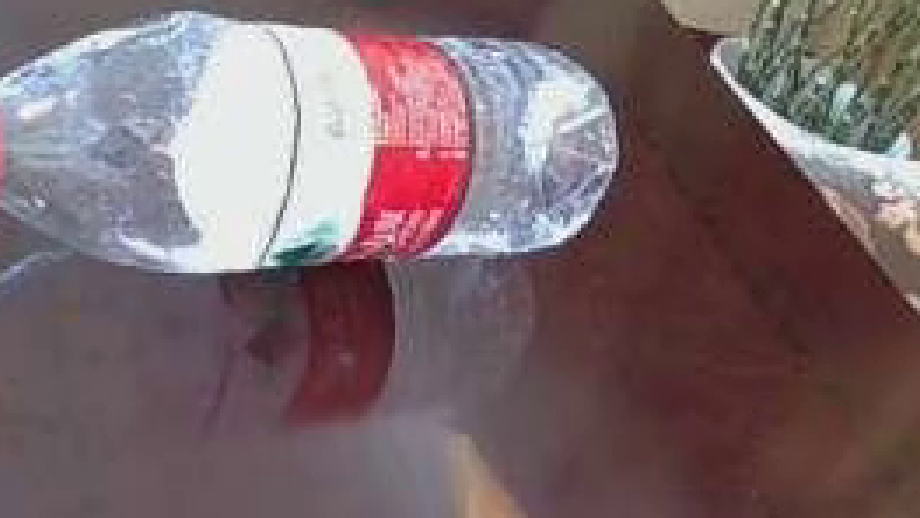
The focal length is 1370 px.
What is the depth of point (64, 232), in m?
0.332
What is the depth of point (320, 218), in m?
0.352
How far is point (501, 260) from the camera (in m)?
0.431
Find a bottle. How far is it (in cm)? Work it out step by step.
Position in the image: (250, 145)
Edge pixels: (248, 22), (248, 271)
Apparent span = 271 - 22 = 249 px
Physical span ≈ 6.2 cm
Distance = focal length * physical span / apparent span = 1370 * 6.2 / 249 = 34.1 cm
